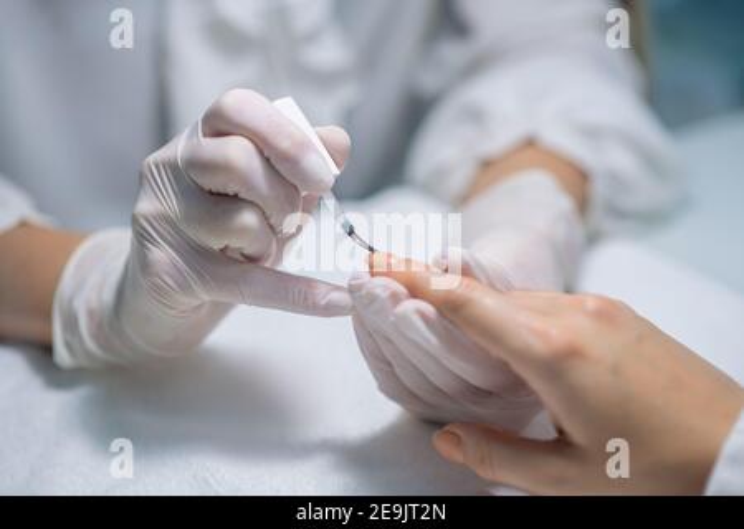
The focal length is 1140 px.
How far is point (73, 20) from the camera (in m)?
0.655
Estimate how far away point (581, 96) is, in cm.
72.7
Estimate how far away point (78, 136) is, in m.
0.687
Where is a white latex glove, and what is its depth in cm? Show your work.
Location: (199, 240)
Endpoints: (63, 366), (331, 128)
Apparent span = √((331 - 63)² + (366 - 128)²) = 358 px
True span ≈ 15.5 cm
Distance = focal length · true span / apparent span = 1140 · 15.5 / 358 = 49.4 cm
